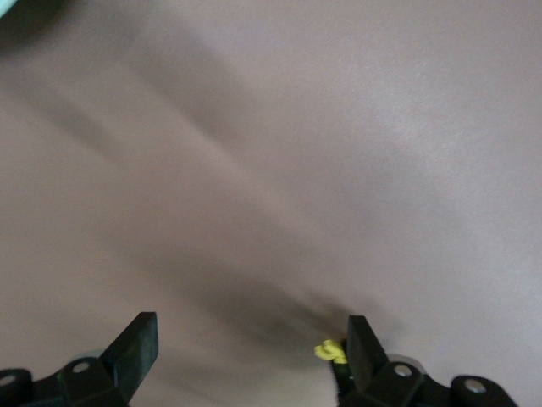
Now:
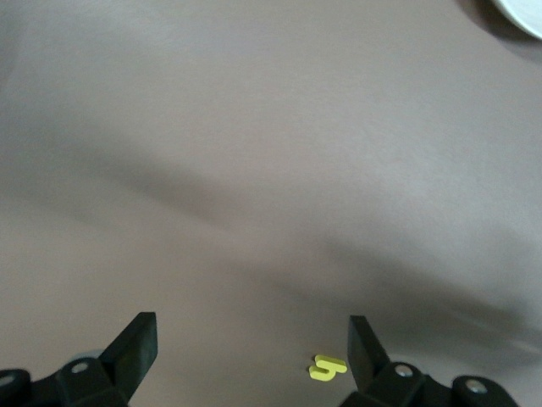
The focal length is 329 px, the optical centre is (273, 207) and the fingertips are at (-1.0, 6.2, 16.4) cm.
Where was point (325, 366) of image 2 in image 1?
[326, 348]
